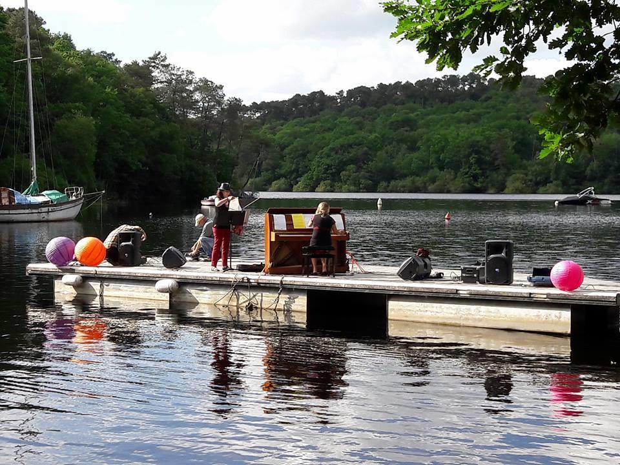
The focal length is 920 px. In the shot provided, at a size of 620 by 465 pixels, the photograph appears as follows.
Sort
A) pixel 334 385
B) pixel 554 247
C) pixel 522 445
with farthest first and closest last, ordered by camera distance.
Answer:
pixel 554 247 > pixel 334 385 > pixel 522 445

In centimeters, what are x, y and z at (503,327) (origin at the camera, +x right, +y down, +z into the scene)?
(345, 170, 1638)

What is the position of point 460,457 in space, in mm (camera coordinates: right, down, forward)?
(1521, 2281, 9289)

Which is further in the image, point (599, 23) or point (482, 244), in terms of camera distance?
point (482, 244)

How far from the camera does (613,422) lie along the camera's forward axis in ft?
34.7

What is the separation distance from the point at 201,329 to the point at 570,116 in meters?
12.1

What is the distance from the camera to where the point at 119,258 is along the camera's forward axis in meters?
21.4

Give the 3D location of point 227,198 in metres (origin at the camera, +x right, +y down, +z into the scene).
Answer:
(-1.75, -0.71, 19.31)

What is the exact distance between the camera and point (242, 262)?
2242 centimetres

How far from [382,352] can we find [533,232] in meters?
40.1

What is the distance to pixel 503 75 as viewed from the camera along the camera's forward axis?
6.40 metres

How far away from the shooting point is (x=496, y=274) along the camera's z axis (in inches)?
667

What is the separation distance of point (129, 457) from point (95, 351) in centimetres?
592

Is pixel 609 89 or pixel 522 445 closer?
pixel 609 89

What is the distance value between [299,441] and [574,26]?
5567 millimetres

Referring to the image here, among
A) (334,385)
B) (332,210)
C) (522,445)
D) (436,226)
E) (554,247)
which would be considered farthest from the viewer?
(436,226)

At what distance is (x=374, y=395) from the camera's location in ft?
38.9

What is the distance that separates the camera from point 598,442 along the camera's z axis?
979 cm

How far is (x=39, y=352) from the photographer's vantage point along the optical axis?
1502 centimetres

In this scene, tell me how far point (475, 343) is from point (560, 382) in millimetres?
2771

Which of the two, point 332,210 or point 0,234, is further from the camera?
point 0,234

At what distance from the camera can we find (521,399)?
1171cm

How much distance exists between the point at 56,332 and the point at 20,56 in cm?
6737
